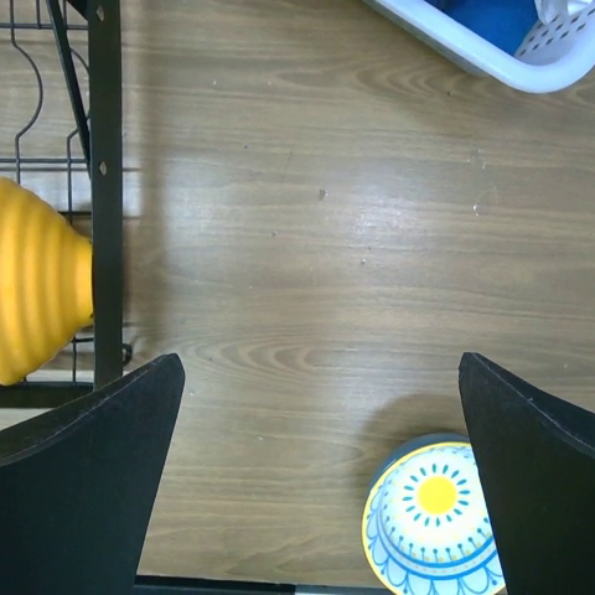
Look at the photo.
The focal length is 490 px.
Q1. Is the rack near [35, 133] farther from the gripper's fingertips than 800 millimetres, taking the shortest straight path?
A: Yes
B: No
A1. B

Q2. Along the horizontal axis, is the end effector right of the patterned bowl near [427, 529]?
A: Yes
B: No
A2. B

Q3. In the image, is the rack near [35, 133] up or down from the patterned bowl near [427, 529]?
A: down
B: up
A3. B

